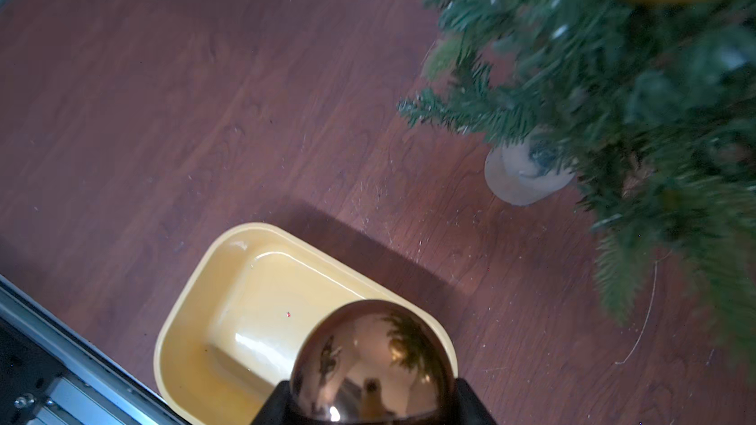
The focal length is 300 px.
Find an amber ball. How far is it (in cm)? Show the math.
Position in the image: (372, 383)
Edges: (291, 399), (452, 399)
Span in pixels = 452 - 291 = 161 px
True span ≈ 4.1 cm
Distance from the camera = focal length × true span / span in pixels = 300 × 4.1 / 161 = 7.6 cm
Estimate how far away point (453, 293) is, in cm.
33.0
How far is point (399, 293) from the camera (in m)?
0.330
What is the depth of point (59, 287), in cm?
33.0
